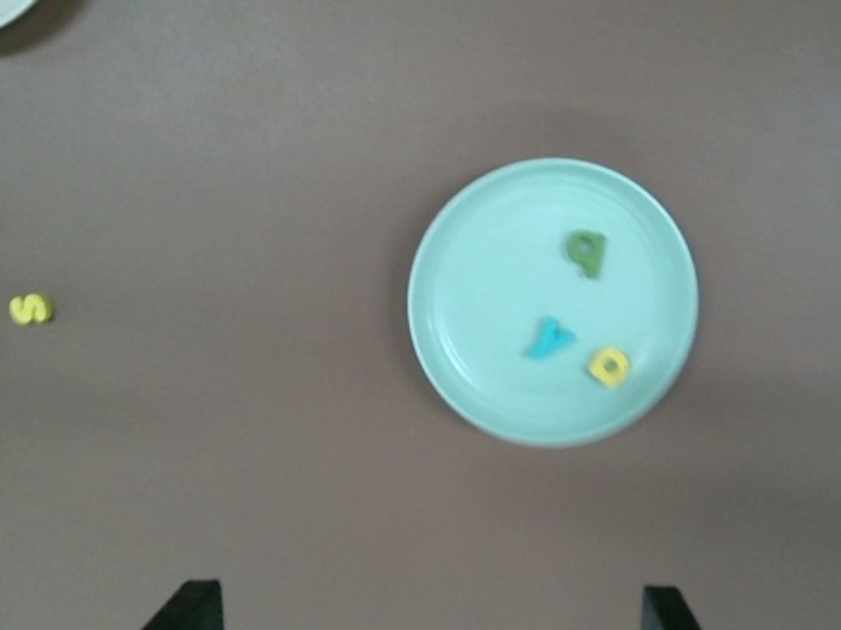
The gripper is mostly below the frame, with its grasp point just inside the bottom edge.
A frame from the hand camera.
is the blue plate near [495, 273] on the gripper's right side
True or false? True
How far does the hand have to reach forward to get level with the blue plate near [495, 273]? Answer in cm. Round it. 35
